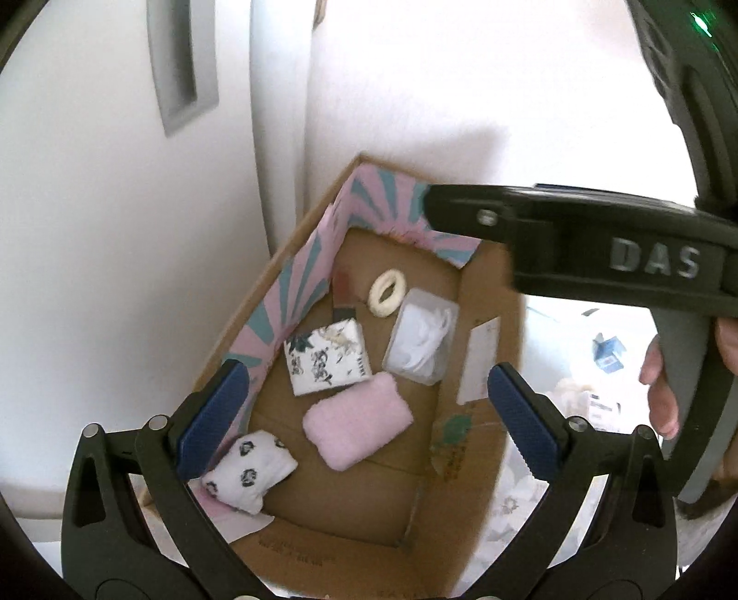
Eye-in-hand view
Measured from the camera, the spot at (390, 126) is twenty-five centimetres away.
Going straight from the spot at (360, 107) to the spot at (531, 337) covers thirty-three centimetres.
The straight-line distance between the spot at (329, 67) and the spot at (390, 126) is nine centimetres.
